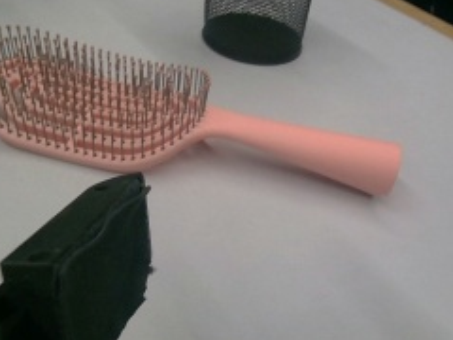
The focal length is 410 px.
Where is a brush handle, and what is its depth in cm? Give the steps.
Position in the image: (357, 161)
Endpoints: (200, 131), (398, 171)
Apparent size = sqrt((398 - 200)**2 + (171 - 131)**2) = 202 px
True size ~ 10.3 cm
Depth = focal length * true size / apparent size = 410 * 10.3 / 202 = 20.9 cm
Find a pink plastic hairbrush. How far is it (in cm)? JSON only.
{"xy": [104, 110], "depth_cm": 21.6}
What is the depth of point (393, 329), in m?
0.168
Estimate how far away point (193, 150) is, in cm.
22.7
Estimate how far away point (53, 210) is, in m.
0.182
